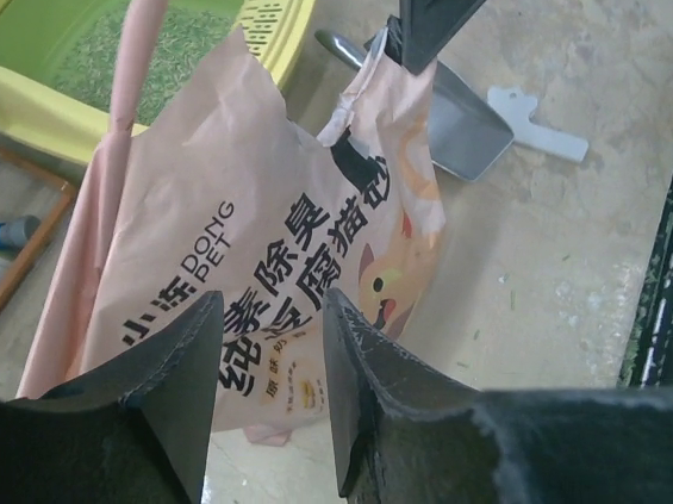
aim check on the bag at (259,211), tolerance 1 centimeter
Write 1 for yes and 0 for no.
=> 0
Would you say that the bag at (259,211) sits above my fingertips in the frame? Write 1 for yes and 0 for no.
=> 1
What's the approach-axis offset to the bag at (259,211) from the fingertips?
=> about 5.9 centimeters
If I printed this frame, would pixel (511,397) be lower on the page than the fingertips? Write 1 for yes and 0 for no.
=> 1
